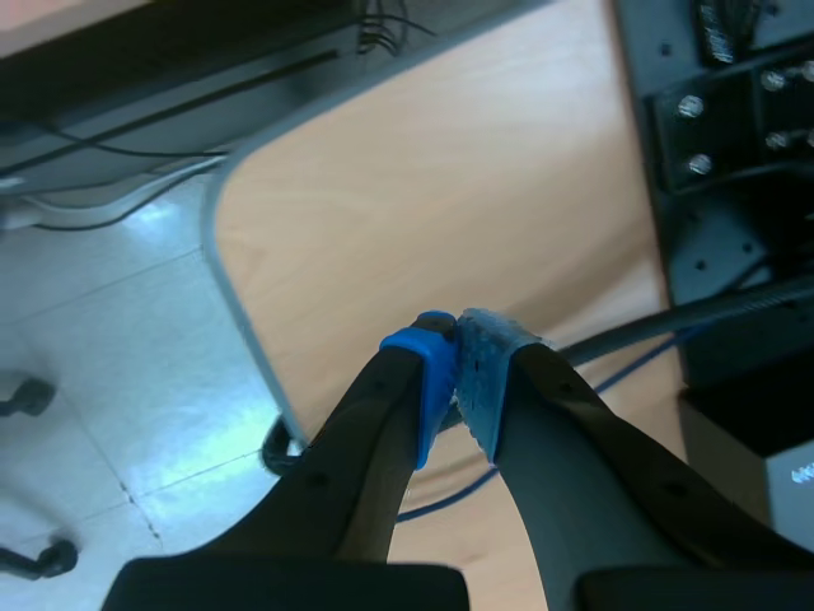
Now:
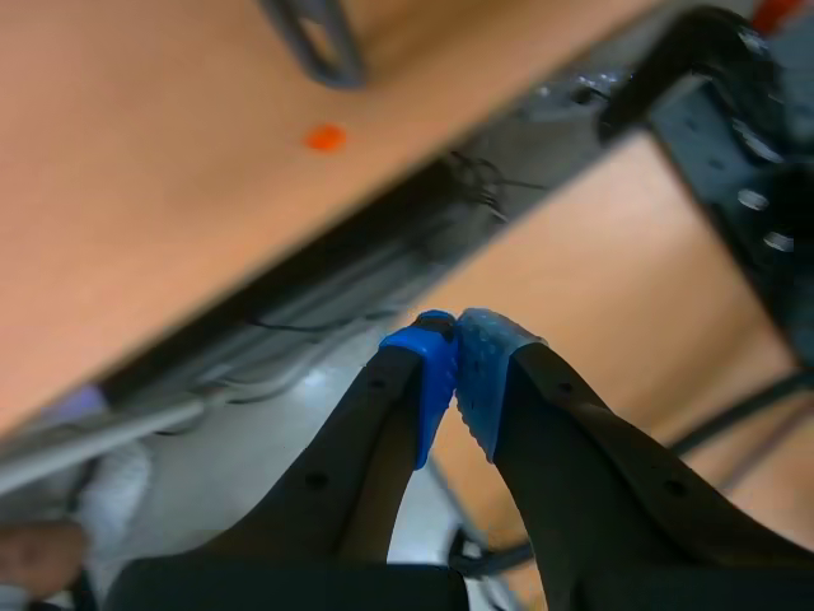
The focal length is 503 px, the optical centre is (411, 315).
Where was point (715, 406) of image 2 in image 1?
[581, 328]
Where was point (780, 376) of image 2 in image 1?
[651, 308]
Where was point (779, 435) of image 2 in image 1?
[630, 365]
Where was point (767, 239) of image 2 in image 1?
[692, 162]
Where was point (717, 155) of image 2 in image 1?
[670, 38]
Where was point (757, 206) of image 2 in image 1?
[691, 113]
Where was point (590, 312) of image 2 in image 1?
[480, 201]
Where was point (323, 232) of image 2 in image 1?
[156, 19]
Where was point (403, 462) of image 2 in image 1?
on the gripper
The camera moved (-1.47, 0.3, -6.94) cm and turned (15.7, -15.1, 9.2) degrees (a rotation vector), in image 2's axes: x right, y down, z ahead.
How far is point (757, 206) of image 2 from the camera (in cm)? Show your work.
Match in image 1: (691, 113)
Lens distortion: small
Without the rotation = (691, 113) rotated by (-15.7, 15.1, -9.2) degrees = (829, 181)
Parallax in x = 829 - 757 = 72 px
Pixels from centre = 829 - 411 = 418 px
Depth = (focal length * move right - pixels from centre * move ahead) / parallax = (503 * (-1.47) - 418 * (-6.94)) / 72 = (-739.41 - (-2900.92)) / 72 = 2161.51 / 72 = 30.0 cm
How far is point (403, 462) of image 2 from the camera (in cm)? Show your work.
Match in image 1: it moves with the camera, so can't triangulate
Depth ~ 9.8 cm
